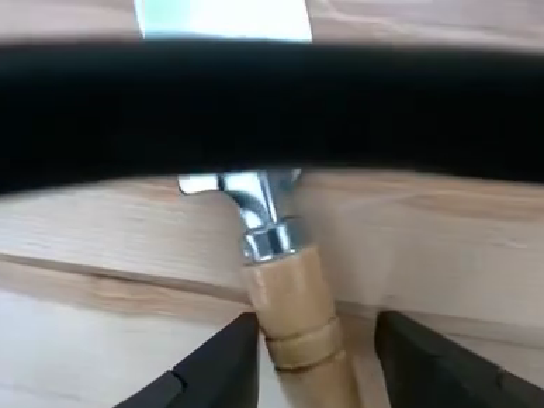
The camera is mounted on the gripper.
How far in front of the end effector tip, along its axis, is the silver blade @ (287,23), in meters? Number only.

0.006

